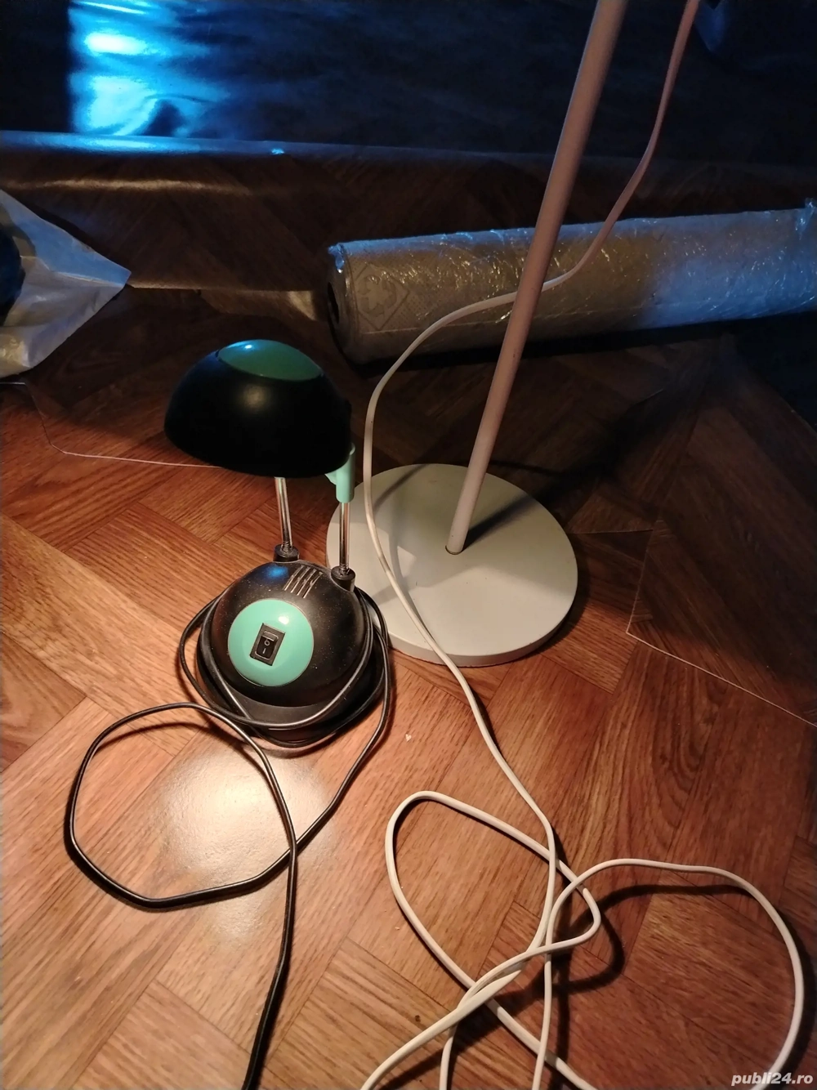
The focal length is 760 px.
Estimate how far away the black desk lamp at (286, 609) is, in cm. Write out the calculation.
Opposite edges: (260, 339), (287, 748)
True size ≈ 24.0 cm
Size in pixels = √((287 - 260)² + (748 - 339)²) = 410 px
Depth = focal length × true size / size in pixels = 760 × 24.0 / 410 = 44.5 cm
